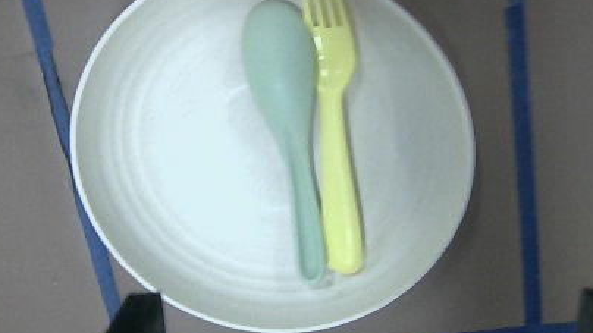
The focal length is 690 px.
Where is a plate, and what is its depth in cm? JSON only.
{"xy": [179, 173], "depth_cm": 37.0}
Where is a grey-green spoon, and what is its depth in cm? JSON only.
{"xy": [281, 56], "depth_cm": 32.8}
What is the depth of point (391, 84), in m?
0.353
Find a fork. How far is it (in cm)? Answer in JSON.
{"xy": [326, 12], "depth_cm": 32.7}
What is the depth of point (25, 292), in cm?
39.6
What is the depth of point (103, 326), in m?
0.404
